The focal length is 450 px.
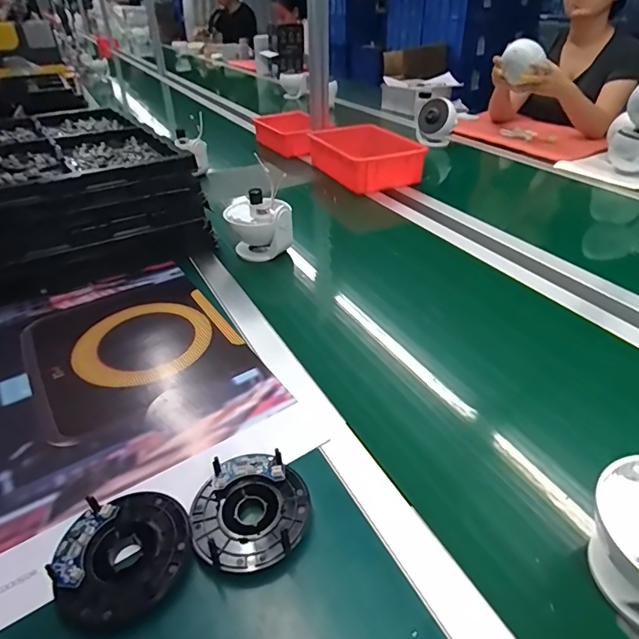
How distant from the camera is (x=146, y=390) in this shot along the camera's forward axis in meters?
0.554

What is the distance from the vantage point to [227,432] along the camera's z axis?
0.499 metres

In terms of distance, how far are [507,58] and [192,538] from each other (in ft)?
4.668

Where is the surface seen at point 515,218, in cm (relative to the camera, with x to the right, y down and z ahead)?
(69.9, -36.0, 158.8)

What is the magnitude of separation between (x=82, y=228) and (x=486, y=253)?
724mm

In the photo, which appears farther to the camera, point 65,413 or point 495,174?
point 495,174

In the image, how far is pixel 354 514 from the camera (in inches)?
16.62

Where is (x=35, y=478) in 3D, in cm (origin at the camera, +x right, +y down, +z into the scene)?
(-27.6, 15.5, 45.7)

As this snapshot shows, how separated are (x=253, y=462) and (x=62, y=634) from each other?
0.598ft

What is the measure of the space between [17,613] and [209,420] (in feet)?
0.710

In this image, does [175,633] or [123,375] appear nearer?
[175,633]

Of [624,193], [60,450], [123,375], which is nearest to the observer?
[60,450]

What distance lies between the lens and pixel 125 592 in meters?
0.354

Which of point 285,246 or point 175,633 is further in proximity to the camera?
point 285,246

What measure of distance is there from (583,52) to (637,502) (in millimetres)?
1632

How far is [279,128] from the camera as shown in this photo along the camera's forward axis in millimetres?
1359

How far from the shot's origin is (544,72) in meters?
1.252

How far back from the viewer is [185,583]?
367mm

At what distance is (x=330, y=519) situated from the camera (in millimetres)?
422

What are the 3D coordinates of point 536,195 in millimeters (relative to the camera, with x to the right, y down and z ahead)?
(775, -443, 1585)

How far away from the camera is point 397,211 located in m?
1.060

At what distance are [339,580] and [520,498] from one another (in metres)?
0.192

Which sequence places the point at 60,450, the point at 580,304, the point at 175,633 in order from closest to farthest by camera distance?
1. the point at 175,633
2. the point at 60,450
3. the point at 580,304
